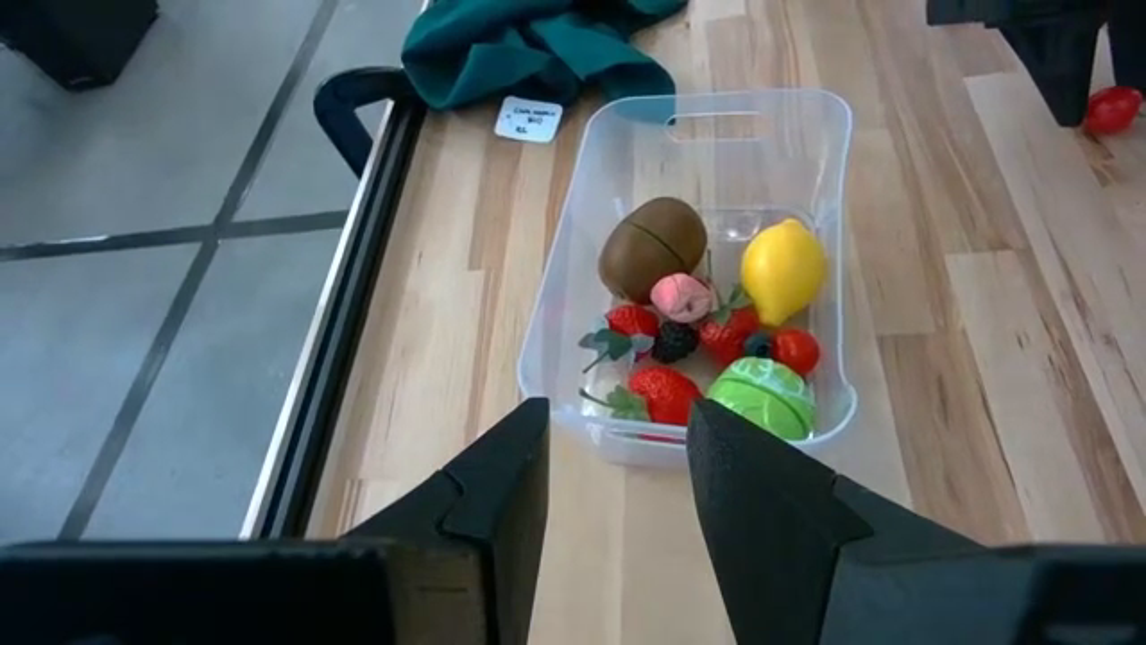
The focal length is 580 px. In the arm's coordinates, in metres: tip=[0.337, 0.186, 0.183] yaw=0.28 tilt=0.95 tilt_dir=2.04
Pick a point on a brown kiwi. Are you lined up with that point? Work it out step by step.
Brown kiwi: pixel (652, 246)
Going straight down, the gripper lands at: (710, 593)
Gap right in the image ≈ -0.005 m
Gap up in the image ≈ 0.166 m
Image right, in the arm's axes = (cos(yaw), sin(yaw)) = (cos(0.28), sin(0.28)) = (0.961, 0.276)
Image up, in the arm's axes = (-sin(yaw), cos(yaw)) = (-0.276, 0.961)
Move = gap right × image right + gap up × image up = -0.005 × (0.961, 0.276) + 0.166 × (-0.276, 0.961) = (-0.051, 0.158) m
Goal = tip + move = (0.337, 0.186) + (-0.051, 0.158) = (0.286, 0.344) m
Distance to move = √((-0.051)² + 0.158²) = 0.166 m
Lined up (within 0.02 m)? 0.166 ≥ 0.02, so no
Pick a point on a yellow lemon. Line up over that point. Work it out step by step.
Yellow lemon: pixel (785, 269)
Going straight down, the gripper lands at: (710, 593)
Gap right in the image ≈ 0.059 m
Gap up in the image ≈ 0.140 m
Image right, in the arm's axes = (cos(yaw), sin(yaw)) = (cos(0.28), sin(0.28)) = (0.961, 0.276)
Image up, in the arm's axes = (-sin(yaw), cos(yaw)) = (-0.276, 0.961)
Move = gap right × image right + gap up × image up = 0.059 × (0.961, 0.276) + 0.140 × (-0.276, 0.961) = (0.018, 0.151) m
Goal = tip + move = (0.337, 0.186) + (0.018, 0.151) = (0.355, 0.337) m
Distance to move = √(0.018² + 0.151²) = 0.152 m
Lined up before moving (within 0.02 m)? 0.152 ≥ 0.02, so no
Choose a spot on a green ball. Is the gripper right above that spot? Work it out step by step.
Green ball: pixel (761, 395)
Going straight down, the gripper lands at: (710, 593)
Gap right in the image ≈ 0.035 m
Gap up in the image ≈ 0.067 m
Image right, in the arm's axes = (cos(yaw), sin(yaw)) = (cos(0.28), sin(0.28)) = (0.961, 0.276)
Image up, in the arm's axes = (-sin(yaw), cos(yaw)) = (-0.276, 0.961)
Move = gap right × image right + gap up × image up = 0.035 × (0.961, 0.276) + 0.067 × (-0.276, 0.961) = (0.015, 0.074) m
Goal = tip + move = (0.337, 0.186) + (0.015, 0.074) = (0.352, 0.260) m
Distance to move = √(0.015² + 0.074²) = 0.076 m
Lined up (within 0.02 m)? 0.076 ≥ 0.02, so no
